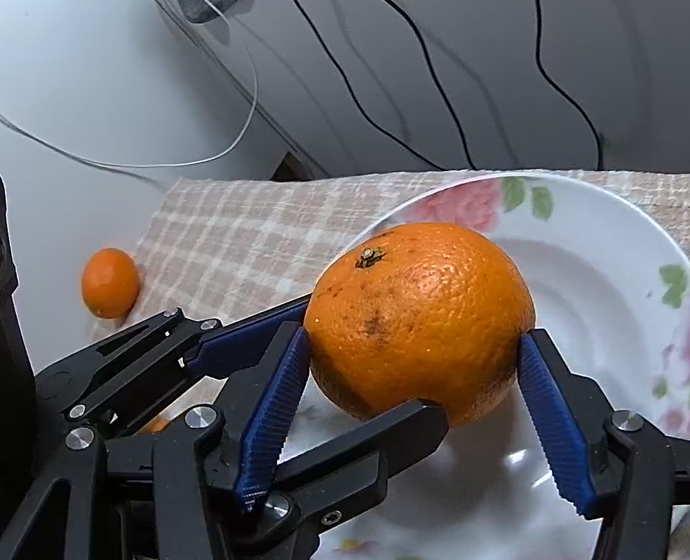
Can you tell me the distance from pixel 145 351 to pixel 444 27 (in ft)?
1.138

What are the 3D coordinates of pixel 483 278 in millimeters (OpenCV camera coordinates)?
(37, 0, 113)

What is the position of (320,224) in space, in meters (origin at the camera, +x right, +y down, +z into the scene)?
(-0.016, -0.036, 0.285)

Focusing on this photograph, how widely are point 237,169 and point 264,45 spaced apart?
7.32 inches

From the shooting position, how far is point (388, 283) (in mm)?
115

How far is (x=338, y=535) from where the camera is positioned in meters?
0.145

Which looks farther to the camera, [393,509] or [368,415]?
[393,509]

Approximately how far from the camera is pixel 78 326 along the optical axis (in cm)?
45.2

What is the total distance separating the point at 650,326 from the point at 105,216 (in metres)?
0.531

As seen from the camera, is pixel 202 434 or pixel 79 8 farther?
pixel 79 8

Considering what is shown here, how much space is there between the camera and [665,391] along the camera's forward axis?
0.338 feet

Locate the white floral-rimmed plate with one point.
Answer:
[630,287]

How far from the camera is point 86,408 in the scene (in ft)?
0.398

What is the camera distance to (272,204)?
1.076 feet

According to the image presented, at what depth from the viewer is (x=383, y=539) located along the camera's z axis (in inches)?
5.57

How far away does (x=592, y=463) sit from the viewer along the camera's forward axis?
0.212 ft

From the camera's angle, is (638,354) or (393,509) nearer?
(638,354)

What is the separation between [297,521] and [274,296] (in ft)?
0.674
